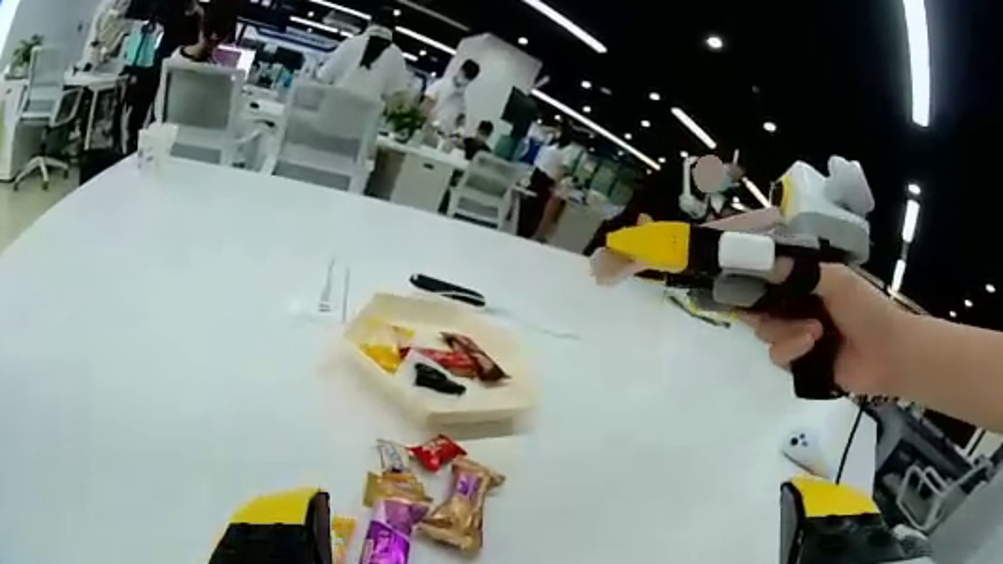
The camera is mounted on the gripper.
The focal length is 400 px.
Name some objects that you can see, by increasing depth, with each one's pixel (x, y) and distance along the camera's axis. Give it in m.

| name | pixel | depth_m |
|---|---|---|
| gold wrapped candy | [457, 521] | 0.228 |
| gold wrapped candy | [389, 483] | 0.237 |
| red wrapped candy | [436, 453] | 0.282 |
| yellow wrapped candy | [387, 344] | 0.364 |
| red wrapped candy | [457, 363] | 0.401 |
| beige tray | [513, 398] | 0.407 |
| red wrapped candy | [487, 368] | 0.423 |
| white office chair | [327, 134] | 1.443 |
| green potted plant | [404, 121] | 2.759 |
| white office chair | [485, 193] | 3.052 |

